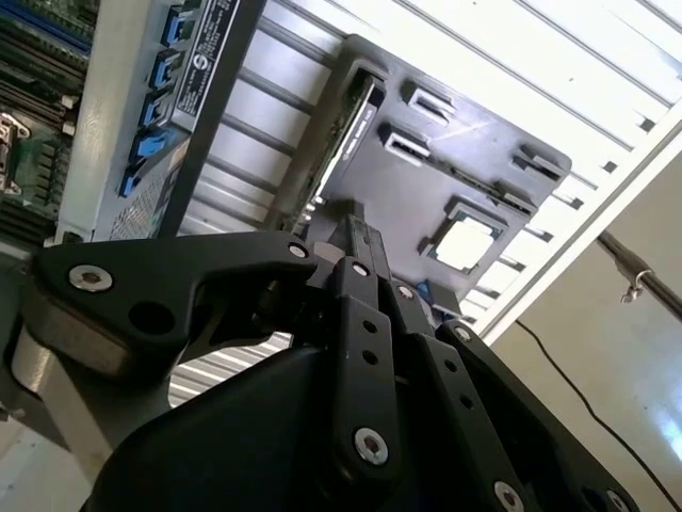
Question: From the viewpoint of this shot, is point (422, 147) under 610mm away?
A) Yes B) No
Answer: A) Yes

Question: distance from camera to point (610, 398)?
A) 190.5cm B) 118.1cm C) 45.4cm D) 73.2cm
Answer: A) 190.5cm

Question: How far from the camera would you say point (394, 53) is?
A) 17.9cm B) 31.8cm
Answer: B) 31.8cm

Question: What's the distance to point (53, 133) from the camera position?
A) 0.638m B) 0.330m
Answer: B) 0.330m

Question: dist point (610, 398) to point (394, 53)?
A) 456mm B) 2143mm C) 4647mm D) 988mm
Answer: B) 2143mm

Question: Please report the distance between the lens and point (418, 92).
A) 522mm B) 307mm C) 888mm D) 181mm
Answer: B) 307mm

